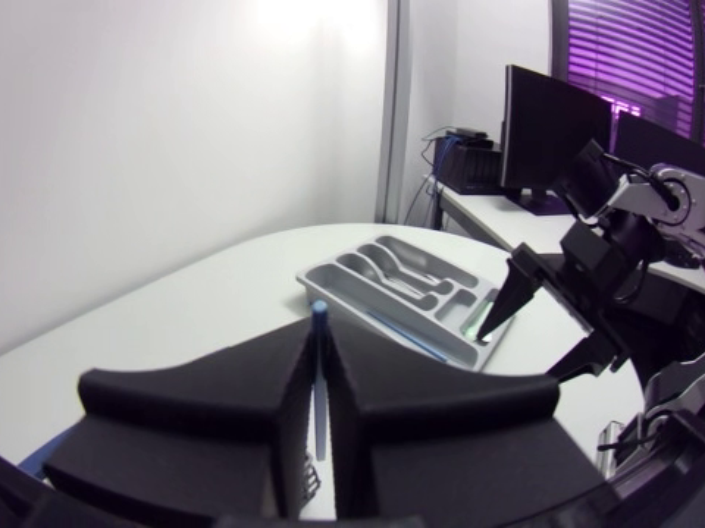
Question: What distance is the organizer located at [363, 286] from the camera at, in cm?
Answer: 61.9 cm.

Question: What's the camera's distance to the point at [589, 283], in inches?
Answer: 9.2 in.

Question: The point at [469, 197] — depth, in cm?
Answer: 127.8 cm.

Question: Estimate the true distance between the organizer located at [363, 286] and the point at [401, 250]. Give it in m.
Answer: 0.194 m.

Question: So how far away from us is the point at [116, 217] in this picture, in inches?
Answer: 21.2 in.

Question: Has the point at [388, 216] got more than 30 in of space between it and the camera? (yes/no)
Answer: Yes.

